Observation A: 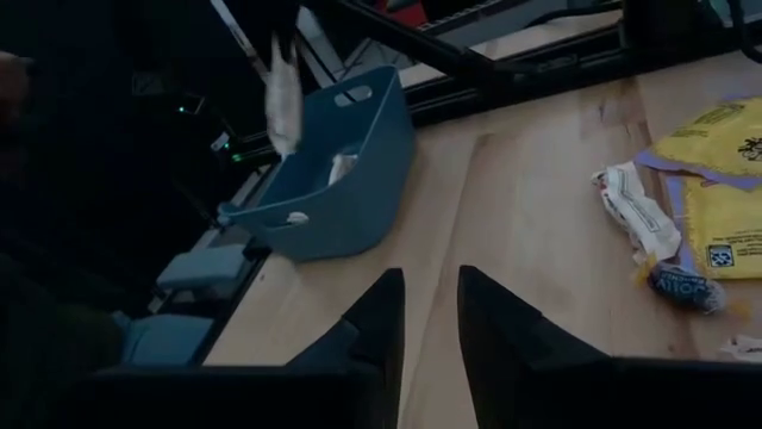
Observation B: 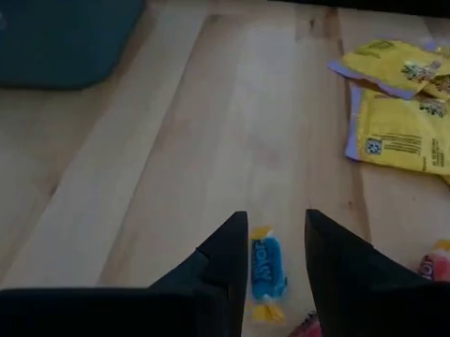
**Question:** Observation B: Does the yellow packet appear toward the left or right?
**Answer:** right

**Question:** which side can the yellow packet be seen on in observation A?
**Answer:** right

